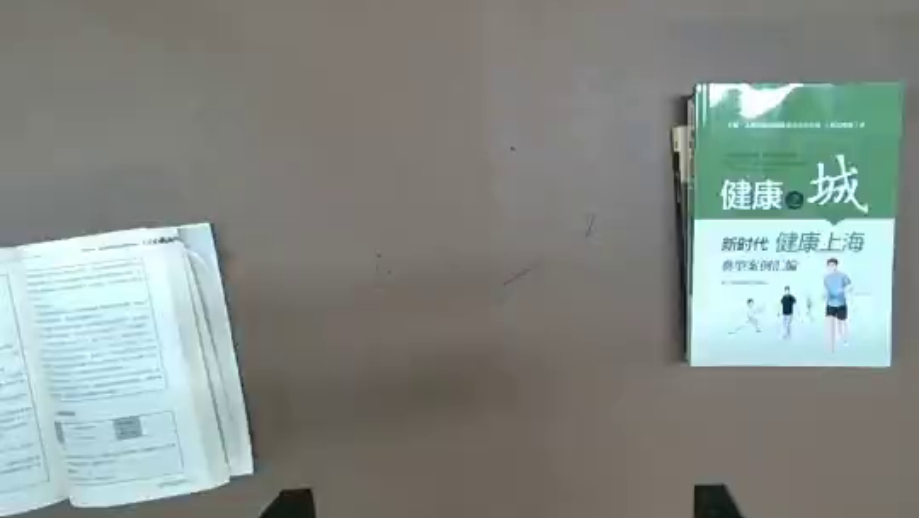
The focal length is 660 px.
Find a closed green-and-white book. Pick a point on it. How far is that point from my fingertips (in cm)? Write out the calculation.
Where the fingertips would meet: pixel (510, 491), depth ~ 15.6 cm
Closed green-and-white book: pixel (792, 224), depth ~ 55.7 cm
Ahead = object depth - fingertip depth = 55.7 - 15.6 = 40.1 cm
Right of the fingertips ~ 21.6 cm
Down from the fingertips ~ -8.5 cm
Distance = sqrt(ahead**2 + right**2 + down**2) = sqrt(40.1**2 + 21.6**2 + (-8.5)**2) = 46.3 cm
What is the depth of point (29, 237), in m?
0.60
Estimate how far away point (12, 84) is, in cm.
58.7
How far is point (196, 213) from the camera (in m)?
0.60
